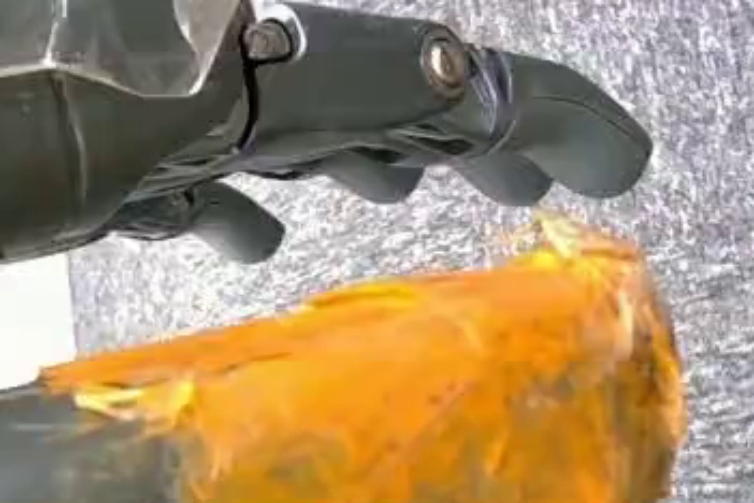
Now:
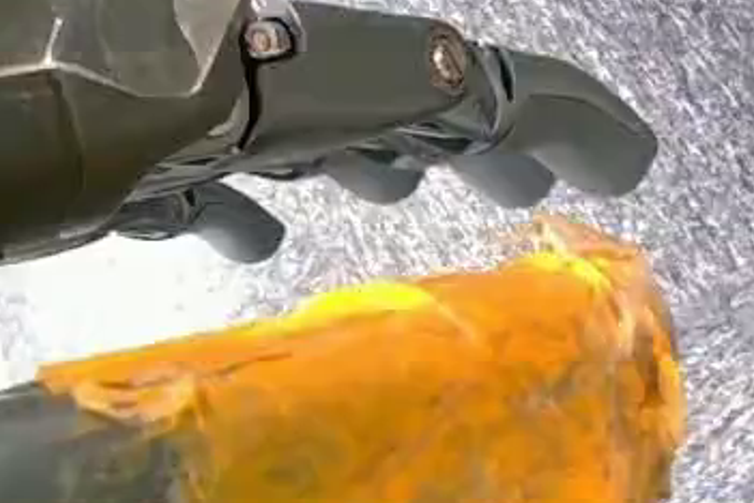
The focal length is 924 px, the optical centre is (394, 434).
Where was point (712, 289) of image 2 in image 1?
out of view
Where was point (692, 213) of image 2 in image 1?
out of view
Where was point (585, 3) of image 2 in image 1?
out of view
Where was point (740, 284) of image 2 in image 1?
out of view
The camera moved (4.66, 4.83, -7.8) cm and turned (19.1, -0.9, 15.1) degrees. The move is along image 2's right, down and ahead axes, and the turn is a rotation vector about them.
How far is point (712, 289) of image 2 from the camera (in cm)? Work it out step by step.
In image 1: out of view, so can't triangulate
Depth: about 60.1 cm
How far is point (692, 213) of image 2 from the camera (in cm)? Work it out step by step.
In image 1: out of view, so can't triangulate
Depth: about 60.9 cm
